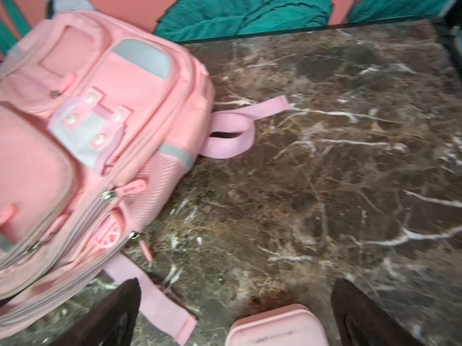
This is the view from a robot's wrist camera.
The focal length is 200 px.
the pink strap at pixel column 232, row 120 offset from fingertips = 0 mm left, 34 mm up, 204 mm forward.
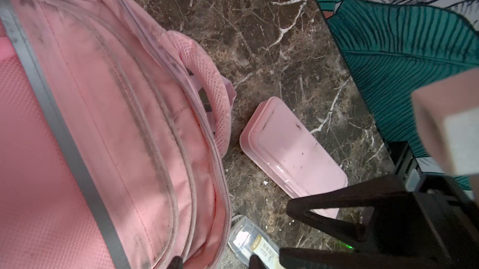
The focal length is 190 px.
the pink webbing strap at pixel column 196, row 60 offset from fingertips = 16 mm left, 86 mm up, 152 mm forward.
